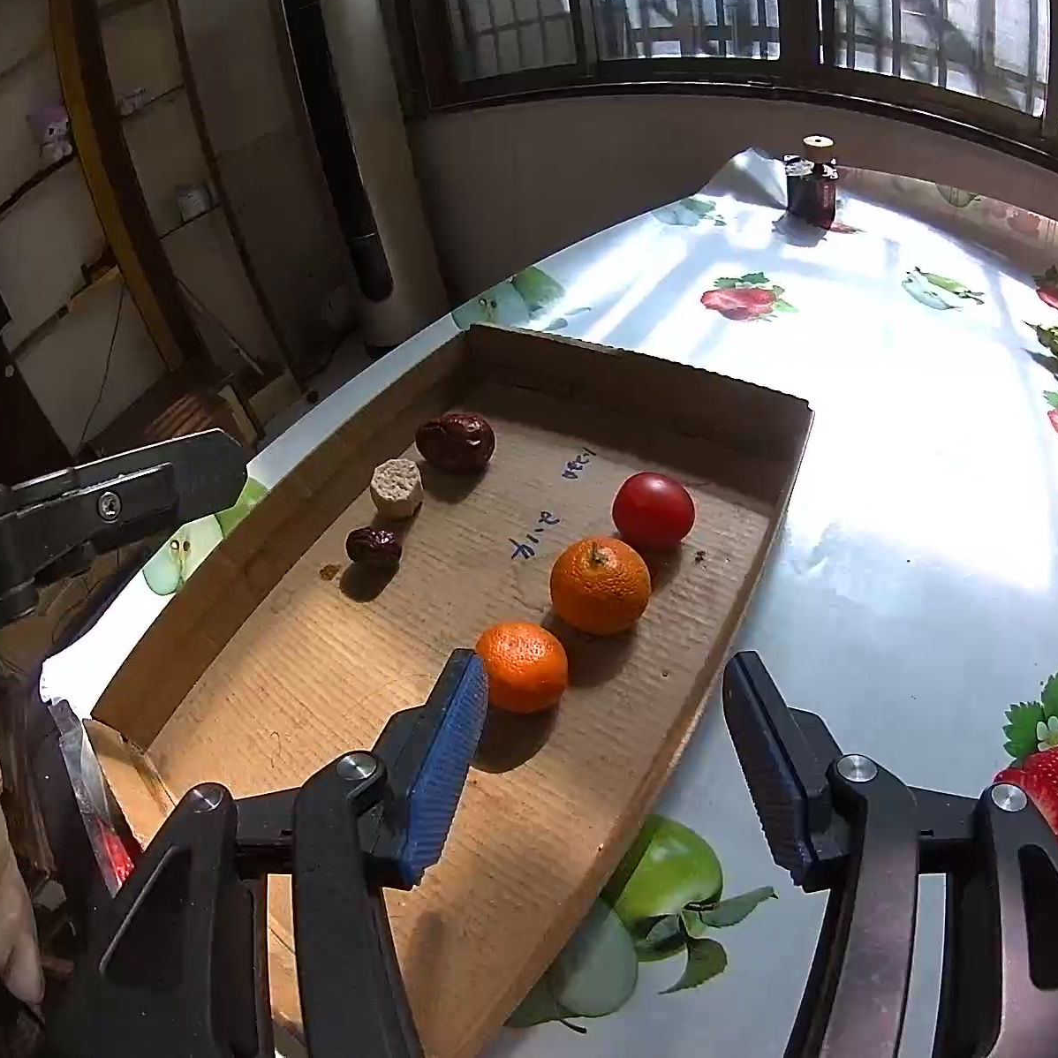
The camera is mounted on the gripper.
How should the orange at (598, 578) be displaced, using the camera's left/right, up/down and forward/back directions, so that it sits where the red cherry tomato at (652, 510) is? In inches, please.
0.8 inches to the right, then 0.9 inches up, then 1.0 inches forward
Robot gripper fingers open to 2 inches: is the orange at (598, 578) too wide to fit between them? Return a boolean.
false
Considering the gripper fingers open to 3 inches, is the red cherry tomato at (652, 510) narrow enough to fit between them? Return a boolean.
true
